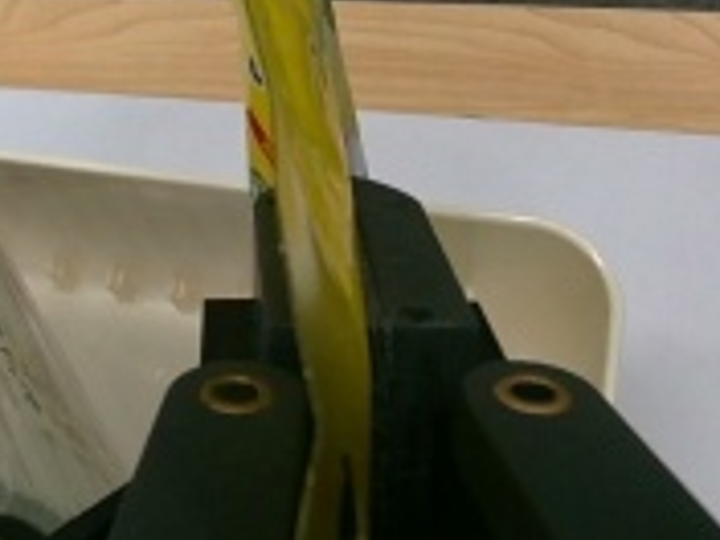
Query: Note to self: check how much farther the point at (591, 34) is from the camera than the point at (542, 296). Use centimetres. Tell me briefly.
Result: 14.3 cm behind.
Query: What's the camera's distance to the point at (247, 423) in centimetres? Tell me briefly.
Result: 6.9 cm.
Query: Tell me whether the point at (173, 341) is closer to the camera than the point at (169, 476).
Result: no
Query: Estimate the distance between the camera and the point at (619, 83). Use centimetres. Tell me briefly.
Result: 38.2 cm from the camera.
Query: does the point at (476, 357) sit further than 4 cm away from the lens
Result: yes
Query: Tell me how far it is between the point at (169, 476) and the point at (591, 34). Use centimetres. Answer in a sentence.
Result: That's roughly 36.9 cm.
